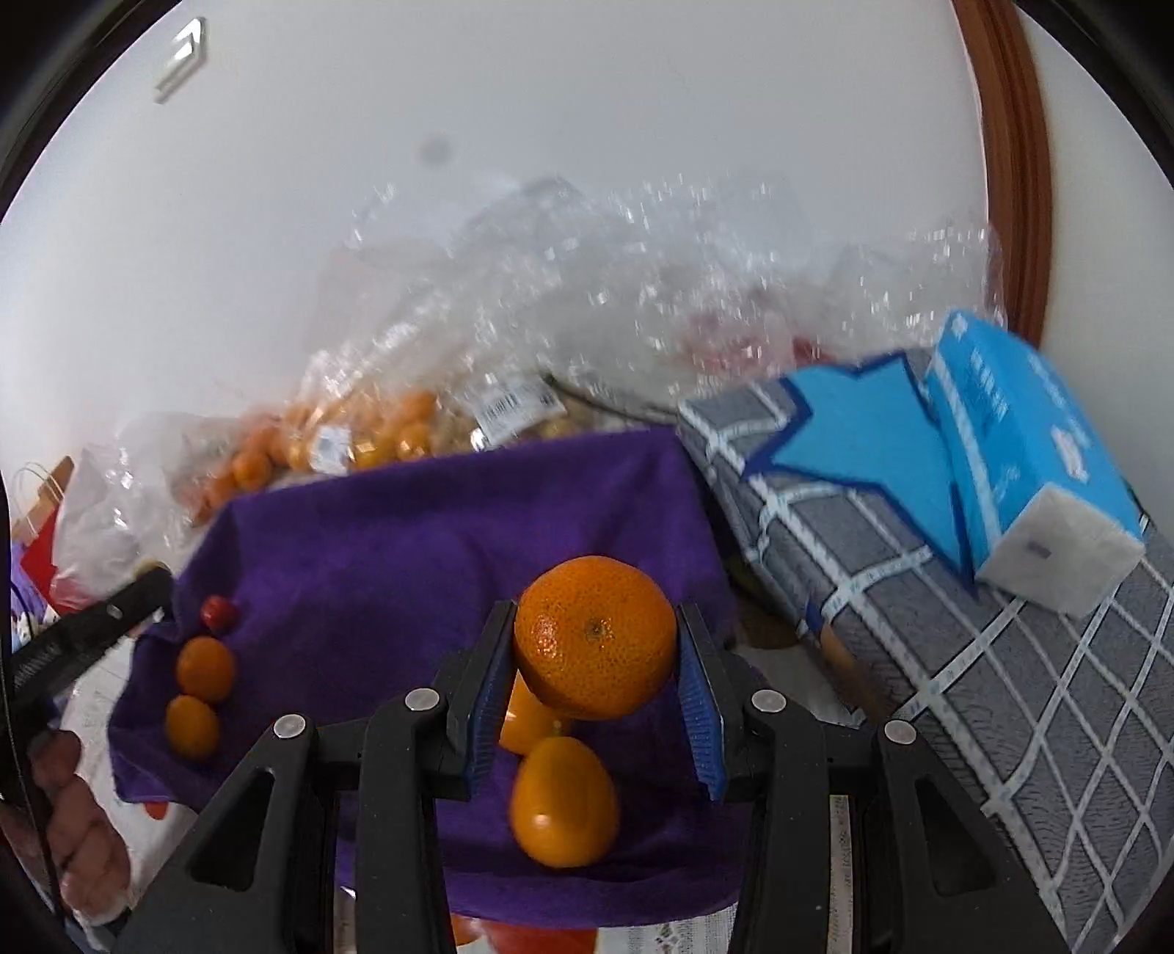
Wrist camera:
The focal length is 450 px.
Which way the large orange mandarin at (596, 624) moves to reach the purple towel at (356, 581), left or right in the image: left.
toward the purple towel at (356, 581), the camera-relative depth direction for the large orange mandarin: farther
